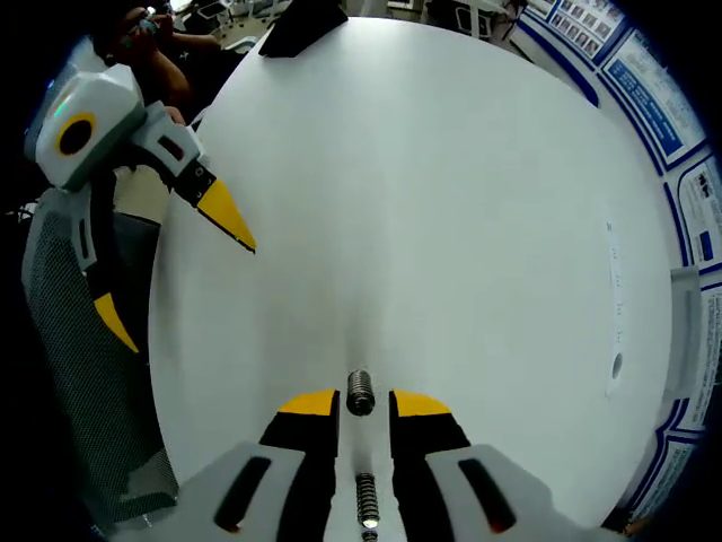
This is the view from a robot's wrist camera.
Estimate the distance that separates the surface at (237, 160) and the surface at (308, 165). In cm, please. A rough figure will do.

8

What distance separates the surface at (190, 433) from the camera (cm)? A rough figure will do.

15

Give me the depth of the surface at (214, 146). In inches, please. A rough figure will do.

8

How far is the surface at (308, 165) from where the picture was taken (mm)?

195

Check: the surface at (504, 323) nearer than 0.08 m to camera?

no

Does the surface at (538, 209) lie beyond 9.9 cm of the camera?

yes

